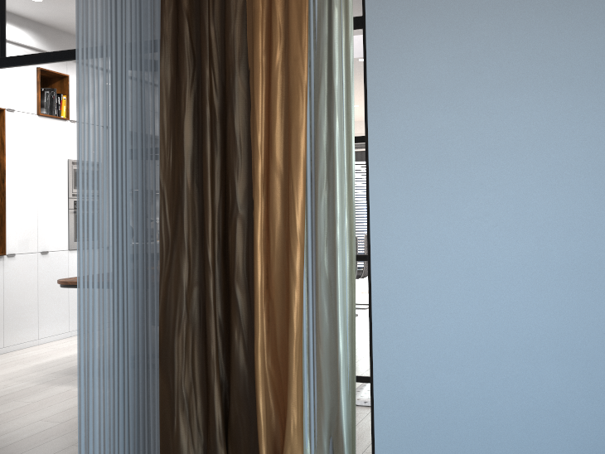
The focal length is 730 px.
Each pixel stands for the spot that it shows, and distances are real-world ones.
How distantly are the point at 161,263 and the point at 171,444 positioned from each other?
0.73m

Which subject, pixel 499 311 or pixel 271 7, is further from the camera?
pixel 271 7

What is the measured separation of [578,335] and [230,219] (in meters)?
1.41

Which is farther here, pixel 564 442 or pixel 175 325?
pixel 175 325

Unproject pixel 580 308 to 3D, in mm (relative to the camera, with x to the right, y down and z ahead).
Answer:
(1009, 295, 2676)

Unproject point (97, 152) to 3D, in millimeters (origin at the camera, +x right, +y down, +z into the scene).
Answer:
(-938, -344, 3354)

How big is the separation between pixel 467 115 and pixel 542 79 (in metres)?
0.30

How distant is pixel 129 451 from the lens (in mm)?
3314

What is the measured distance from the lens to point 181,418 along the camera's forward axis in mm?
3012

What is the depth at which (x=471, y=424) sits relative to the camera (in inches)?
111

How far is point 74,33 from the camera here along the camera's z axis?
12.1ft

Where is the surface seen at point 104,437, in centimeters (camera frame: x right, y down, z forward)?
(-88, 94, 333)

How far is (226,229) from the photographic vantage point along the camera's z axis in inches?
120

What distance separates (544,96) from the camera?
2700 mm

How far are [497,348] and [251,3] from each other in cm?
170

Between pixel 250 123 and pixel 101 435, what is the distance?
5.11 feet

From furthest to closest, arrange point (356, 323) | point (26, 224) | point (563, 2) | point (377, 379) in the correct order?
point (26, 224) → point (356, 323) → point (377, 379) → point (563, 2)

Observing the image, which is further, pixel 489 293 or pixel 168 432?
pixel 168 432

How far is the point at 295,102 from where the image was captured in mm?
2922

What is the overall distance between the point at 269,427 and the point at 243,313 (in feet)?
1.53

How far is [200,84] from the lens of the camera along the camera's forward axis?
10.1ft

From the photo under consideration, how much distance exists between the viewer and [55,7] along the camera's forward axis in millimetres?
3734

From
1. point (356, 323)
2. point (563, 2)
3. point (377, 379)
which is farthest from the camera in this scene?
point (356, 323)
